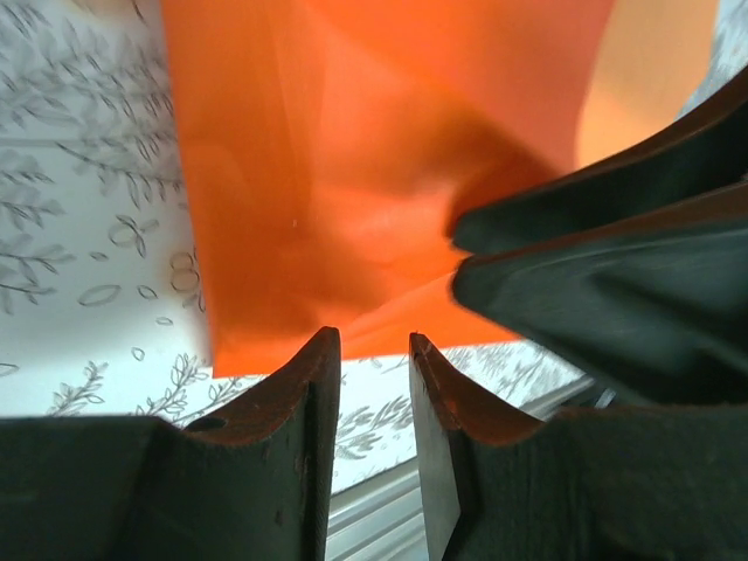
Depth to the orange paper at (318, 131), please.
Depth: 14.7 centimeters.

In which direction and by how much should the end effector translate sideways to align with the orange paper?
Maybe 1.8 centimeters left.

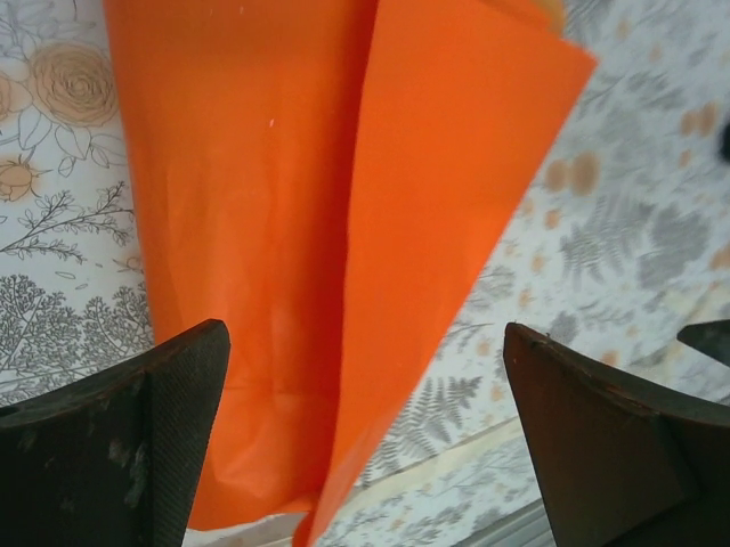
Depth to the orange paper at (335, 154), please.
Depth: 22.2 centimeters.

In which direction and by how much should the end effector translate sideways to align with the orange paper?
Maybe 1.5 centimeters left.

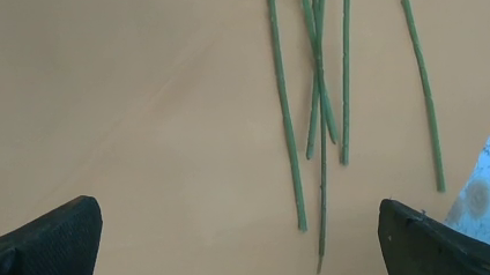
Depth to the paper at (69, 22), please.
Depth: 27.9 centimeters.

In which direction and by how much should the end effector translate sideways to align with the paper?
Maybe 10.5 centimeters left.

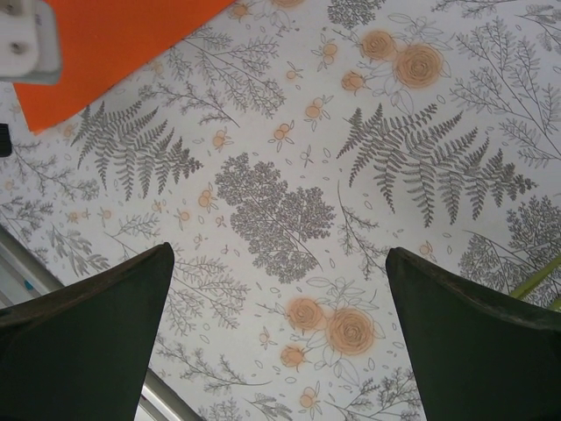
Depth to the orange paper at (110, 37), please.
Depth: 37.4 centimeters.

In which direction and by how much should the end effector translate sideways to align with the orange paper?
Maybe 18.8 centimeters left.

